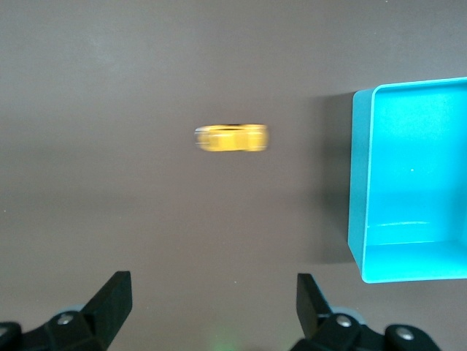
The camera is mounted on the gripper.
gripper approach distance the teal bin at (359, 183) ... 31.1 cm
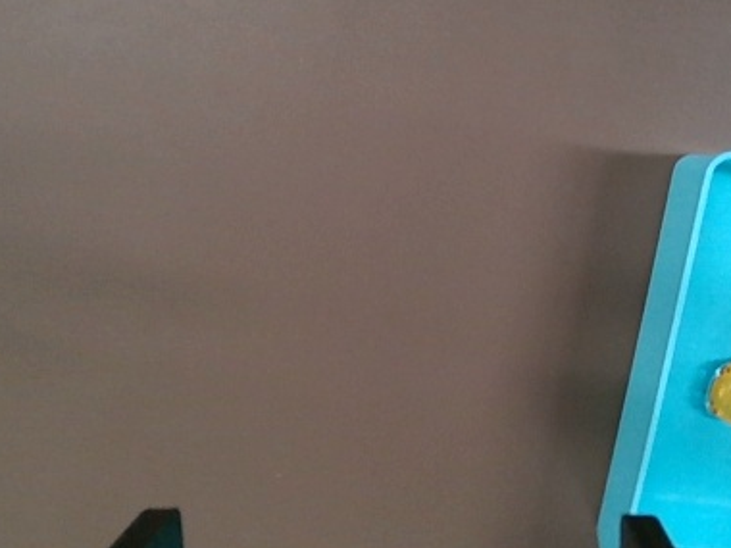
gripper approach distance the bin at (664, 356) ... 27.4 cm
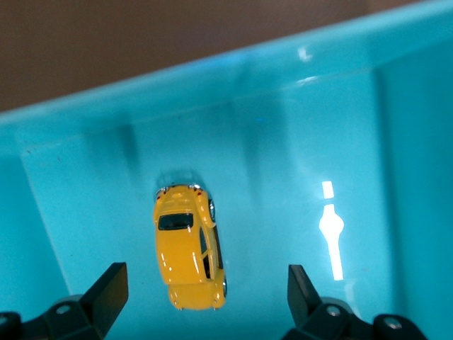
gripper approach distance the car ... 3.0 cm
